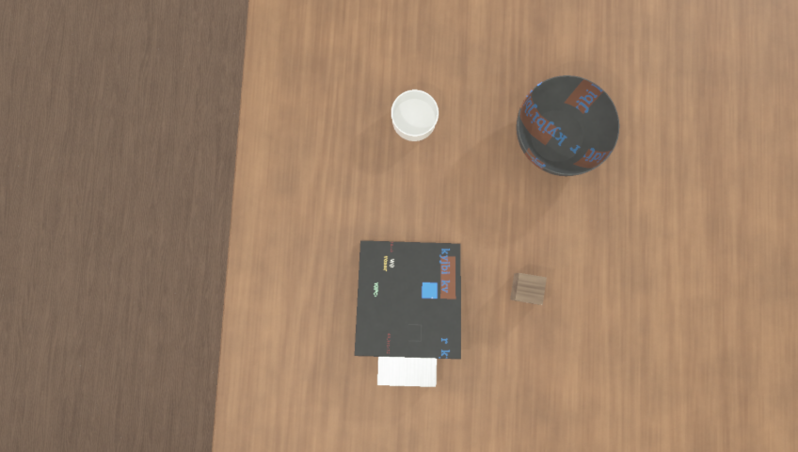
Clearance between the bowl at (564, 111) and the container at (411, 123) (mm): 86
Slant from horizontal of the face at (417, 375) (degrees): 0
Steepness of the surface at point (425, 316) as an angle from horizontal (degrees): 13
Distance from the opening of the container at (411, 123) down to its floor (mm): 26
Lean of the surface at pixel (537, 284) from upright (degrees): 90
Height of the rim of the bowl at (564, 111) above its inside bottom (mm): 48
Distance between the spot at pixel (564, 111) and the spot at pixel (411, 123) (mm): 176
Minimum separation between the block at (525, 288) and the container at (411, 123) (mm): 182
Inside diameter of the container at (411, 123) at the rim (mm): 50
